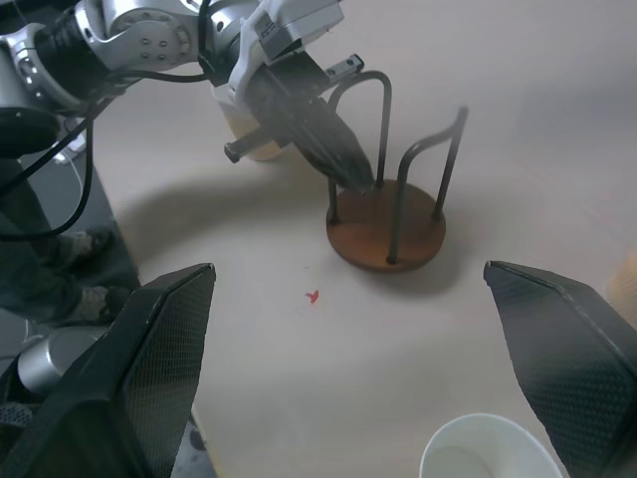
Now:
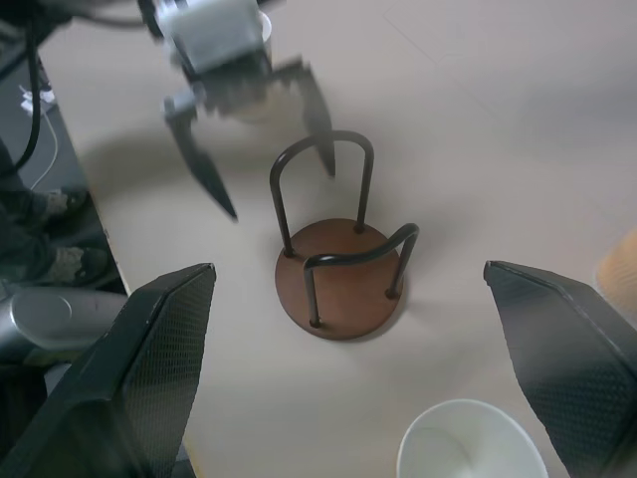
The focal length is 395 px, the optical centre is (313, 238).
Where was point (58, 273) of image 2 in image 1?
[83, 312]
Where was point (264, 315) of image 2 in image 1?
[284, 341]
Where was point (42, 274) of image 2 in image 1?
[68, 314]
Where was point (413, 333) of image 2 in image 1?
[429, 353]
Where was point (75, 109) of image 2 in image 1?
[104, 157]
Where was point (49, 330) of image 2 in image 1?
hidden
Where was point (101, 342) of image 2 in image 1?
on the gripper
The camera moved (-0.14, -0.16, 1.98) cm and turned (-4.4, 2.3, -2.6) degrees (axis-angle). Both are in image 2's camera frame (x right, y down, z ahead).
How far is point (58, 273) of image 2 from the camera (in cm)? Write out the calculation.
Match in image 1: (83, 312)
Lens distortion: small
With the camera's turn undone = (83, 312) rotated by (4.4, -2.3, 2.6) degrees = (61, 271)
Disparity in x = 61 - 58 = 3 px, too small to triangulate
Estimated depth ~ 104.7 cm
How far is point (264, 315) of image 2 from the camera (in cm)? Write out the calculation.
Match in image 1: (284, 341)
Lens distortion: small
With the camera's turn undone = (284, 341) rotated by (4.4, -2.3, 2.6) degrees = (265, 308)
Disparity in y = 308 - 315 = -7 px, too small to triangulate
Estimated depth ~ 31.5 cm
